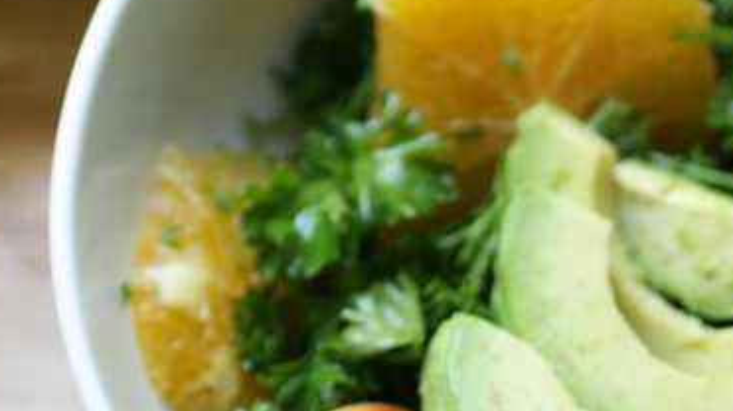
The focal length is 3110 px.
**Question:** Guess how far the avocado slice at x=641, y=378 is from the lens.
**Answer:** 0.441 meters.

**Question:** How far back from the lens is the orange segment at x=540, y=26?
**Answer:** 0.467 meters.

